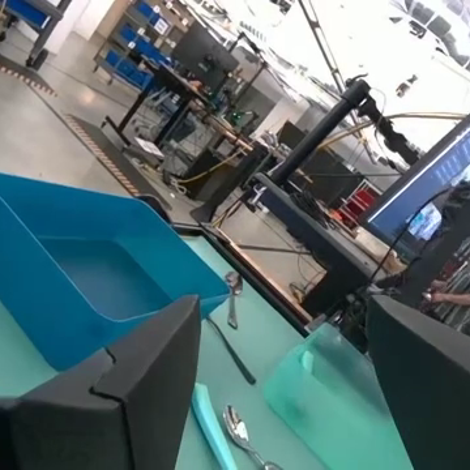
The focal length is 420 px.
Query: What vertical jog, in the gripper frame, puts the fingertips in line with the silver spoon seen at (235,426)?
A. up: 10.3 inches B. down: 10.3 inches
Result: B. down: 10.3 inches
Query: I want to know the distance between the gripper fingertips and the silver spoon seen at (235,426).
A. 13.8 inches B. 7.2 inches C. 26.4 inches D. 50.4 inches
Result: A. 13.8 inches
